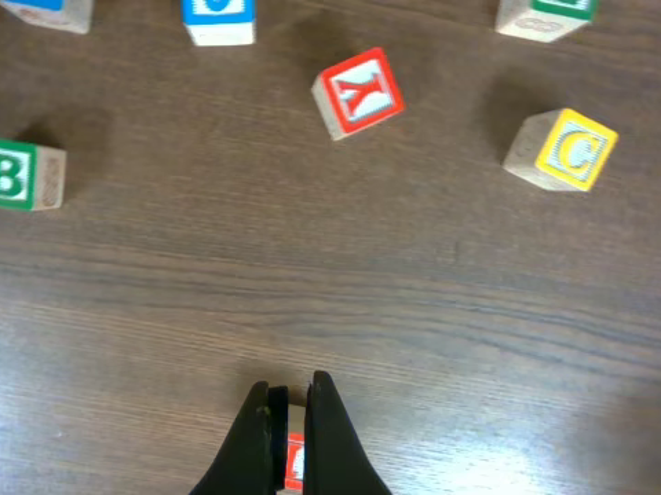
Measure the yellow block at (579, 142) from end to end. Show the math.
Actual size ≈ 3.0 cm
Endpoints: (561, 181), (591, 120)
Size in the image = sqrt((591 - 561)^2 + (181 - 120)^2) = 68 px
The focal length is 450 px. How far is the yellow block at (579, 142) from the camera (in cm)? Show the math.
Depth = focal length * actual size / size in the image = 450 * 3.0 / 68 = 19.9 cm
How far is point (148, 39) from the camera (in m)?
0.224
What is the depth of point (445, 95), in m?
0.231
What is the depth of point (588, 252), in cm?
24.5
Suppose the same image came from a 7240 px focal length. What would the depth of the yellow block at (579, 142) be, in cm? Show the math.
Depth = focal length * actual size / size in the image = 7240 * 3.0 / 68 = 319.4 cm
